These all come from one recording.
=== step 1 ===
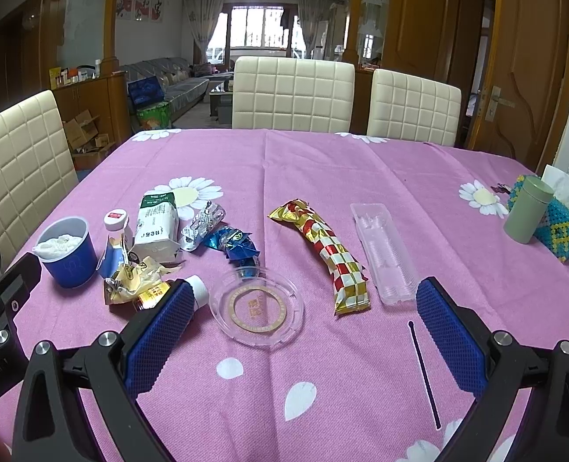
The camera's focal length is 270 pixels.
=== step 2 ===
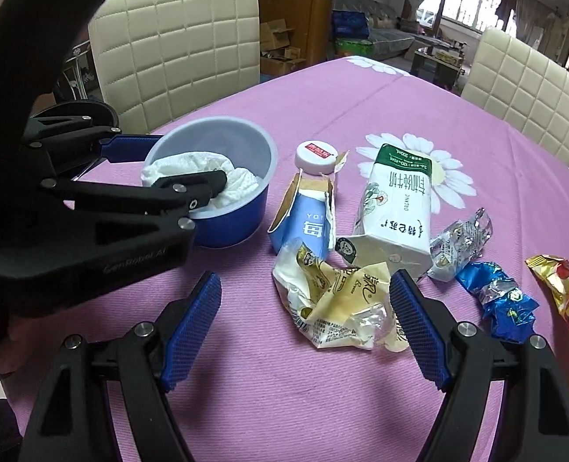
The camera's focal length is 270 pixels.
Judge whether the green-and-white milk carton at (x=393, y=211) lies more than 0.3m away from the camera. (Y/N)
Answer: N
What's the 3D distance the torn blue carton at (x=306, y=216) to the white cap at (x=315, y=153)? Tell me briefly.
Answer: About 0.071m apart.
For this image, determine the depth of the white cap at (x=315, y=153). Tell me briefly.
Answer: I'd estimate 0.237m.
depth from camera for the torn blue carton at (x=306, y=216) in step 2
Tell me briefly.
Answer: I'd estimate 0.199m.
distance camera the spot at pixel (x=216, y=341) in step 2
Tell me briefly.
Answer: 0.143m or so.
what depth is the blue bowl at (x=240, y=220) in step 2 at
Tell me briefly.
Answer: It's roughly 0.159m from the lens.
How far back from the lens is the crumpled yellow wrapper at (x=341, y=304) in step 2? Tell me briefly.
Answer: 0.142m or so.
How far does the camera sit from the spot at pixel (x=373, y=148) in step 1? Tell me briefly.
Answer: Roughly 0.639m from the viewpoint.
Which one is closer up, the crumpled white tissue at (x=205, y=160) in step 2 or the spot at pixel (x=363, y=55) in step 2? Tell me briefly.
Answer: The crumpled white tissue at (x=205, y=160) in step 2 is nearer.
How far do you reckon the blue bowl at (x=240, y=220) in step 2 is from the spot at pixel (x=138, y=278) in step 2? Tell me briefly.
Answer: The distance is about 0.081m.
